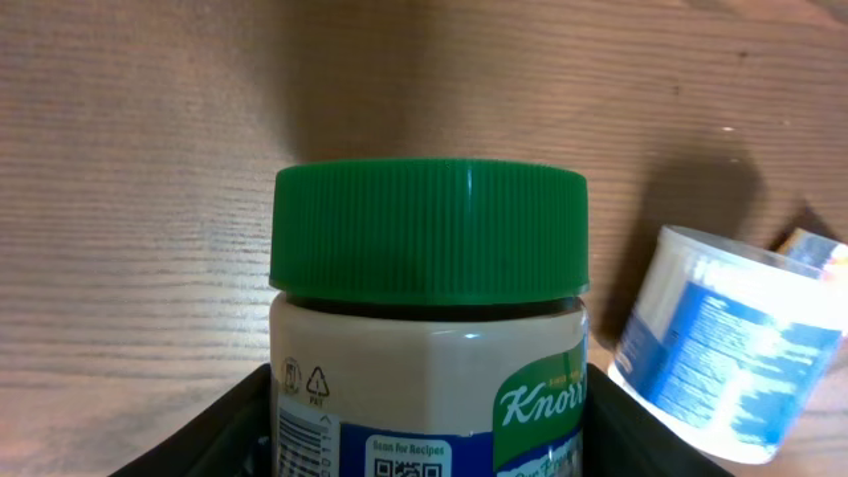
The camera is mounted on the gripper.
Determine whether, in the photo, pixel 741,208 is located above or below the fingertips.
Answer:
above
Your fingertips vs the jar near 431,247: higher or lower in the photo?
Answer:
lower
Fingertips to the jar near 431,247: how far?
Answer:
0.045 m
